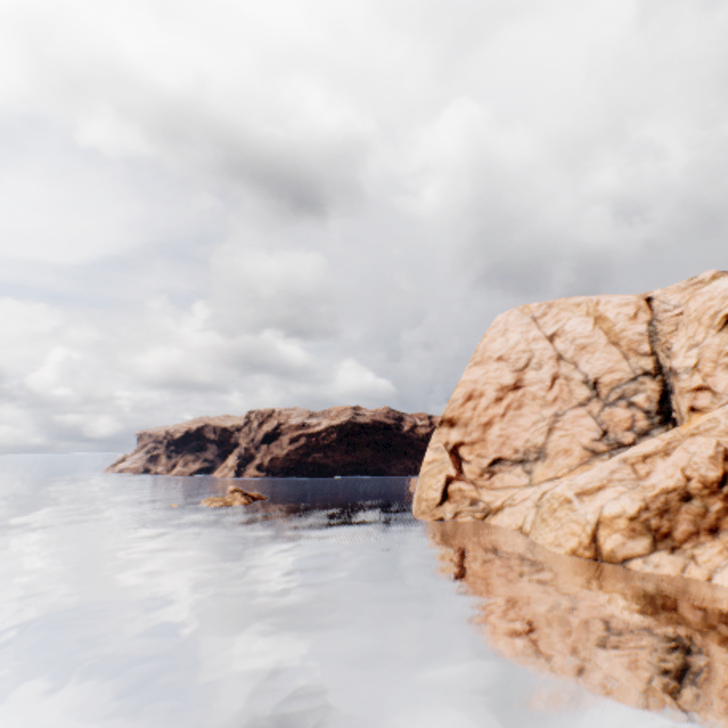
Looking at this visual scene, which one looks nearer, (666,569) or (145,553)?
(666,569)

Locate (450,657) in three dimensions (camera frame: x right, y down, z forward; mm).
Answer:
(3541, 11680, 20380)

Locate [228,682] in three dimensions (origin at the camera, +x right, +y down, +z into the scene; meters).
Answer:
(-4.77, 11.53, 19.23)

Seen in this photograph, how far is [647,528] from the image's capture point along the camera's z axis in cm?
3286

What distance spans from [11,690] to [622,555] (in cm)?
3255

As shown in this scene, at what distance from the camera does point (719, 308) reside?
44451 millimetres

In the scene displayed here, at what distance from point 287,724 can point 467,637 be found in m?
9.07

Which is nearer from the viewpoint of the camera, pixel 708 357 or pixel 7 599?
pixel 7 599

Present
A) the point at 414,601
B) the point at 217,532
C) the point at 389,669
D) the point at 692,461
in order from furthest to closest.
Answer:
1. the point at 217,532
2. the point at 692,461
3. the point at 414,601
4. the point at 389,669

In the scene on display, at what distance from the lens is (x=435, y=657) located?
2044 centimetres

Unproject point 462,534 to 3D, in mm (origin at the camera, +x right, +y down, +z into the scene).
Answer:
(9016, 15166, 45088)

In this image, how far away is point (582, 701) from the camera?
16487mm

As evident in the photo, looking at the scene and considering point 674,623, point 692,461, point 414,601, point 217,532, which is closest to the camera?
point 674,623

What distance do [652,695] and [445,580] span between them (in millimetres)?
15213

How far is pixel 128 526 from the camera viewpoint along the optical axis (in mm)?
54790

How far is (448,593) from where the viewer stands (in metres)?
28.4

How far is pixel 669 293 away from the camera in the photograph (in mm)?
58268

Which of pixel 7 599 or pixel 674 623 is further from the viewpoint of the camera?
pixel 7 599

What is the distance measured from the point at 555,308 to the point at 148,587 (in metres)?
59.2

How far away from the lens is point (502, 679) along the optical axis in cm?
1834

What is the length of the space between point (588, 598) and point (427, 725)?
14.9 m

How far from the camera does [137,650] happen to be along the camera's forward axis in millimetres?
22536

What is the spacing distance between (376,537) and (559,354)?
35.7m
